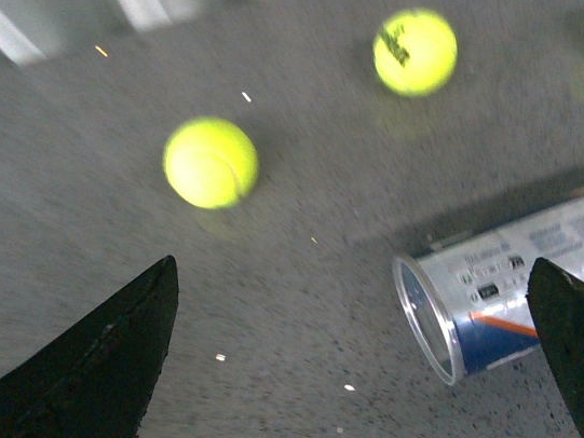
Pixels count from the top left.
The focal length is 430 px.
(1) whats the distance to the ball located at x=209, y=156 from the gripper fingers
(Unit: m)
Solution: About 0.226 m.
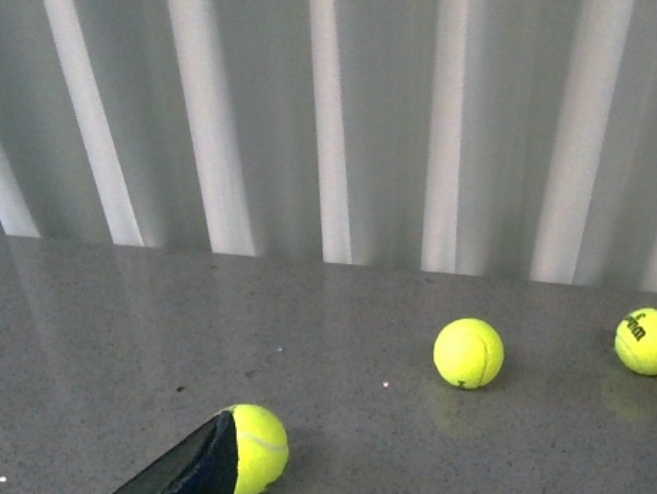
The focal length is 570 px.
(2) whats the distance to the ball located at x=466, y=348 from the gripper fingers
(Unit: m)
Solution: About 0.430 m.
